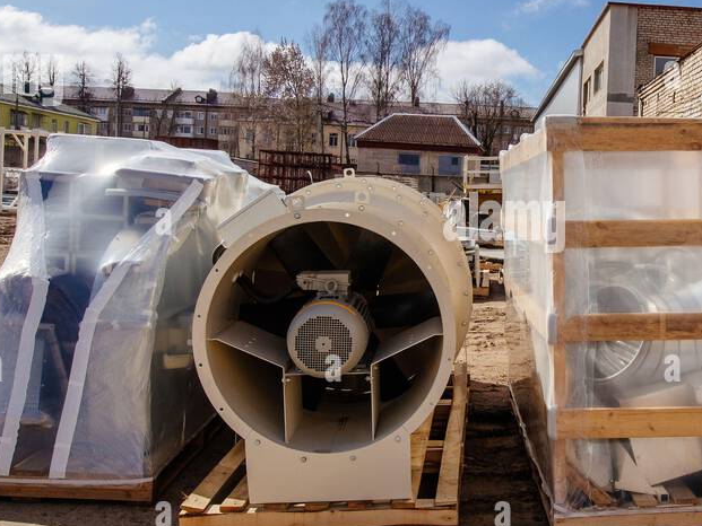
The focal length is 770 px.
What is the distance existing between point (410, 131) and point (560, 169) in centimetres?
3704

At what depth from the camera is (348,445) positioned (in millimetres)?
3776

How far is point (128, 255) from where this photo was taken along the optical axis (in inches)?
165

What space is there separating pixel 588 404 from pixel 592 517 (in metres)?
0.52

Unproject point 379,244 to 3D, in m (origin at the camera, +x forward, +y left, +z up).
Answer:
(4.89, -0.20, 0.12)

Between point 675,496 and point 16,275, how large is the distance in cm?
344

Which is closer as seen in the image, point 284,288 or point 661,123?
point 661,123

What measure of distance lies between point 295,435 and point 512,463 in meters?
1.38

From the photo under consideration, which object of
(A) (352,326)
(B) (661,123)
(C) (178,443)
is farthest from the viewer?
(C) (178,443)

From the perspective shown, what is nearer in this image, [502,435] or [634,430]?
[634,430]

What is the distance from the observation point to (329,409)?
455cm

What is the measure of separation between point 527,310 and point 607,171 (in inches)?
38.2

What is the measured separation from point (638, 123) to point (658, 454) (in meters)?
1.48

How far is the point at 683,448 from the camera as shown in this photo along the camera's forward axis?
10.6 ft

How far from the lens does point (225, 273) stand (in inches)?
145

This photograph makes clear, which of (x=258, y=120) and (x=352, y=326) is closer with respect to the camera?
(x=352, y=326)

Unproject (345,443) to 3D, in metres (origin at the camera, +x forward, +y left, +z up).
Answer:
(3.85, 0.01, -0.88)

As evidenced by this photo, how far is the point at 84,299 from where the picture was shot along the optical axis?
14.3 ft

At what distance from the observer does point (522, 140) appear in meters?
3.99

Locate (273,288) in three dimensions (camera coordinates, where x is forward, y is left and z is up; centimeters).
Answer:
(471, 43, -15)

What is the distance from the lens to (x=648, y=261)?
10.8 ft

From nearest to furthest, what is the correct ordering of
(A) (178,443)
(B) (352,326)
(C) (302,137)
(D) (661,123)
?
(D) (661,123), (B) (352,326), (A) (178,443), (C) (302,137)

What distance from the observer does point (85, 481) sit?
13.4 feet
